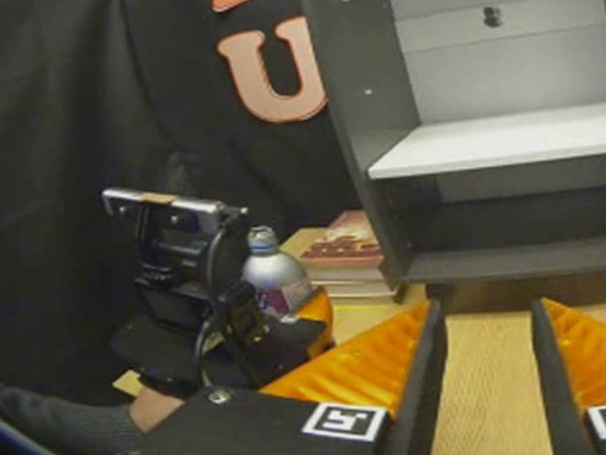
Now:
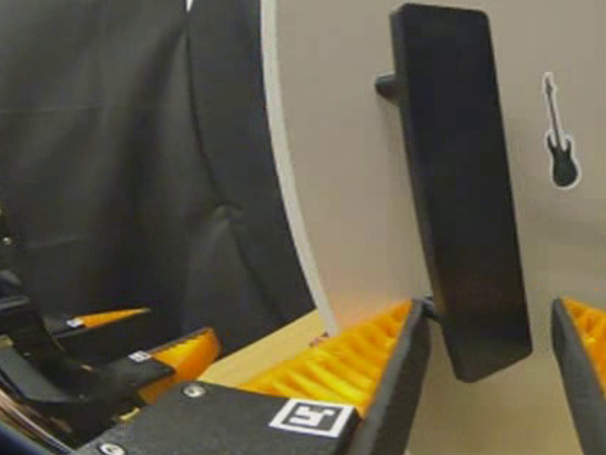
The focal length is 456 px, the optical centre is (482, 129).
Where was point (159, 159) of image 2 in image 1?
[110, 114]
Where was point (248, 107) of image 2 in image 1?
[189, 50]
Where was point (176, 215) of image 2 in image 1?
[134, 166]
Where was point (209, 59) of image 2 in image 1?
[145, 11]
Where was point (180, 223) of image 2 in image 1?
[140, 174]
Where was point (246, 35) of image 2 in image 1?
out of view
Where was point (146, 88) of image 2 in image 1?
[89, 47]
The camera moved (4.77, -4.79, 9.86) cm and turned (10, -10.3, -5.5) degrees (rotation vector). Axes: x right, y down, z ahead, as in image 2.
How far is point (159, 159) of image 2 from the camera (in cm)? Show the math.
Same point in image 1: (110, 114)
Lens distortion: too large to triangulate
Depth ≈ 103.4 cm
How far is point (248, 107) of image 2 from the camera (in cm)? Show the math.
Same point in image 1: (189, 50)
Lens distortion: too large to triangulate
Depth ≈ 115.1 cm
